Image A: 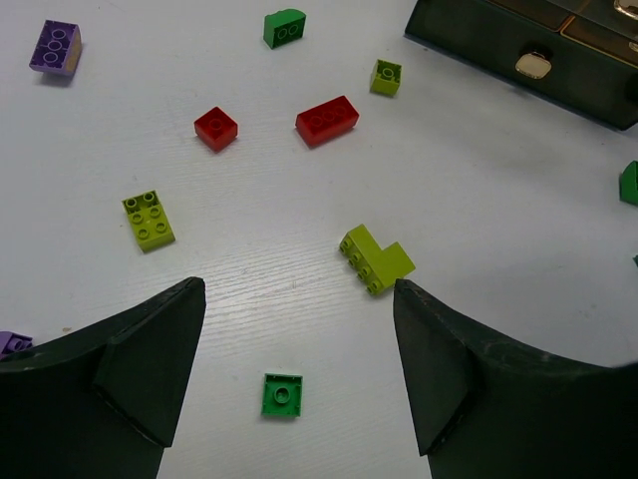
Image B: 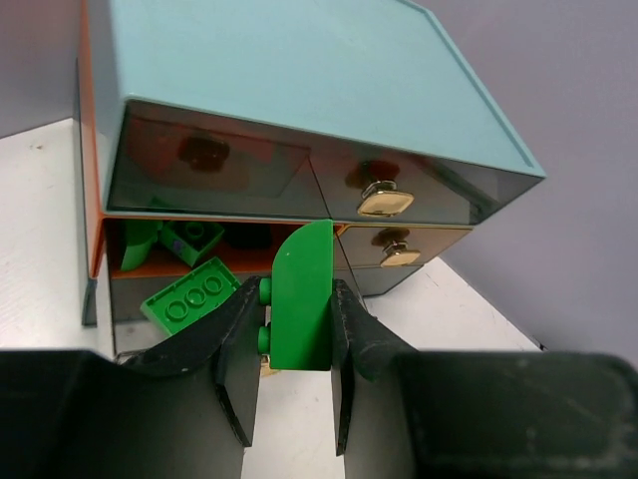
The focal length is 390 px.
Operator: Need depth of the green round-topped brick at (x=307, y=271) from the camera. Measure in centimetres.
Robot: approx. 12.4 centimeters
